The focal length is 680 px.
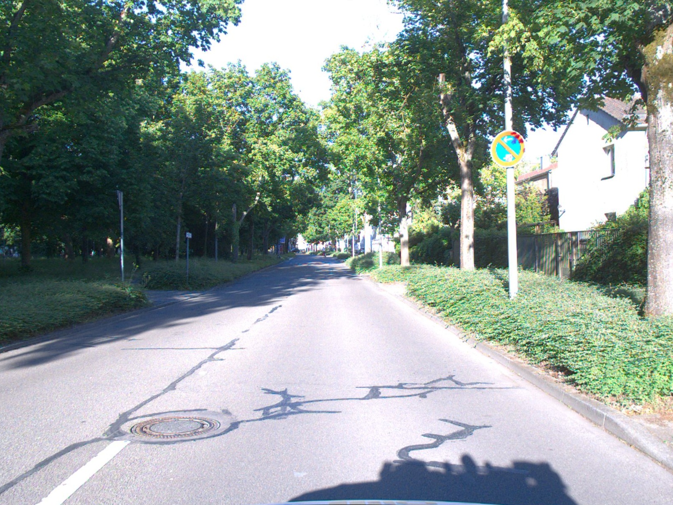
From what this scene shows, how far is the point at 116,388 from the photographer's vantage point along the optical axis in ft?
25.7

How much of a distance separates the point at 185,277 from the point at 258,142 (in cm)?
2336

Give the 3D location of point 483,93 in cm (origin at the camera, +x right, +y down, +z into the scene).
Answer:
(383, -393, 1757)

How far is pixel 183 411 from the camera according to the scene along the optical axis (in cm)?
653

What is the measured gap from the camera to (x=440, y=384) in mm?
7837

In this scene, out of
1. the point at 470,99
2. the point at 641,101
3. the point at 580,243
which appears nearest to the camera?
the point at 641,101

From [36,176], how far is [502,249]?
20312 mm

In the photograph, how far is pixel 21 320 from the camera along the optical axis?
12534 mm

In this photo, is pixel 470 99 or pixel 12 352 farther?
pixel 470 99

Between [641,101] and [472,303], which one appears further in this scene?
[472,303]

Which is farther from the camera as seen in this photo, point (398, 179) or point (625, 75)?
point (398, 179)

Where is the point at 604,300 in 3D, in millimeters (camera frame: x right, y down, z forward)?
(3616, 616, 9108)

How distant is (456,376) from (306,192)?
230 feet

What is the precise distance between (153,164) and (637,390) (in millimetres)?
25464

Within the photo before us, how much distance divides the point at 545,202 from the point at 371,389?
36867mm

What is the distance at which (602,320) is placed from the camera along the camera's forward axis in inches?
303

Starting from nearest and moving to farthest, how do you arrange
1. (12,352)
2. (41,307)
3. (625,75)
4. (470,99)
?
(625,75), (12,352), (41,307), (470,99)

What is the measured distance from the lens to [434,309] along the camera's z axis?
16.0m

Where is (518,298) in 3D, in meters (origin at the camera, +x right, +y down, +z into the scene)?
(2.83, 0.68, 10.48)

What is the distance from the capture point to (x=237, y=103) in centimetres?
5364

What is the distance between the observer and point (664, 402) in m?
6.10

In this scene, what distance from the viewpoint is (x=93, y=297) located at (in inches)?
636

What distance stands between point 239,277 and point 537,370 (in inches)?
1220
